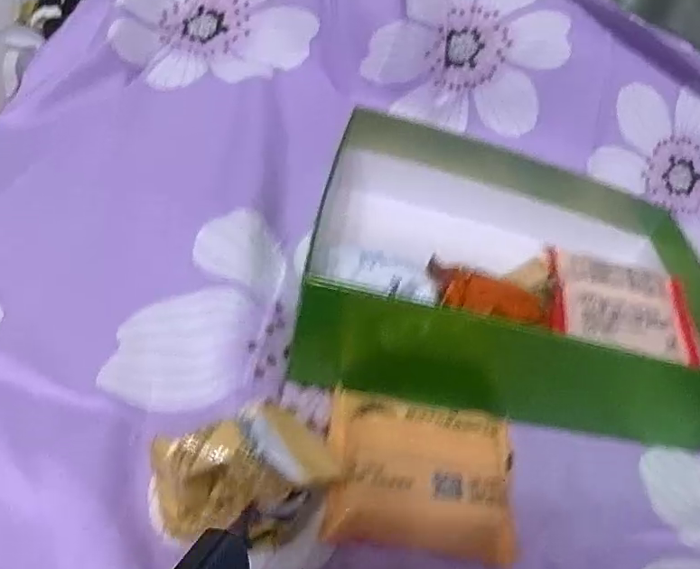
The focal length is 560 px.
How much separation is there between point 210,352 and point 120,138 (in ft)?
0.749

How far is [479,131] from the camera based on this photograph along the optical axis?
597 mm

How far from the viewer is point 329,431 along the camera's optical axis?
0.784 feet

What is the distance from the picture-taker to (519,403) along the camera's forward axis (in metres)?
0.271

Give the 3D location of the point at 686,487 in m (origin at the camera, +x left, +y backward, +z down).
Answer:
(-0.195, -0.267, 0.117)

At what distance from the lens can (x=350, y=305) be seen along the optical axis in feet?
0.786

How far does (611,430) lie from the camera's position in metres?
0.281

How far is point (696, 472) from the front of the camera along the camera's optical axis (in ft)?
0.906

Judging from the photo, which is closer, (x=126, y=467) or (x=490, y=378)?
(x=126, y=467)

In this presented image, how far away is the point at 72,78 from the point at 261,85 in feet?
0.605

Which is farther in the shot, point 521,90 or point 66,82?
point 521,90

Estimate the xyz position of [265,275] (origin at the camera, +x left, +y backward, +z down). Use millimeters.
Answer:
(49, -321, -6)

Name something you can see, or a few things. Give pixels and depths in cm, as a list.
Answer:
- green box (522, 377): 26.0 cm

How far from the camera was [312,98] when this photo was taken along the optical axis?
0.548 metres

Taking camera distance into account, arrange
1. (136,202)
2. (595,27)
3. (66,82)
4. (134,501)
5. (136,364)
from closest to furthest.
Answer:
(134,501) → (136,364) → (136,202) → (66,82) → (595,27)

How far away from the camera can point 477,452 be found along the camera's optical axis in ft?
0.754

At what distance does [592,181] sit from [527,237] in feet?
0.229

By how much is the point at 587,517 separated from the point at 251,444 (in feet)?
0.576
